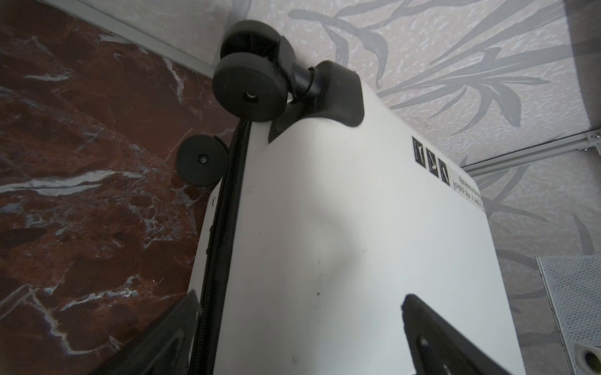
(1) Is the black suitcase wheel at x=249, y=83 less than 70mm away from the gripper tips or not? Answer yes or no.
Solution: No
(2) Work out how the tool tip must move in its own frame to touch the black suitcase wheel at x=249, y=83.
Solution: Left by 35mm, up by 82mm and forward by 108mm
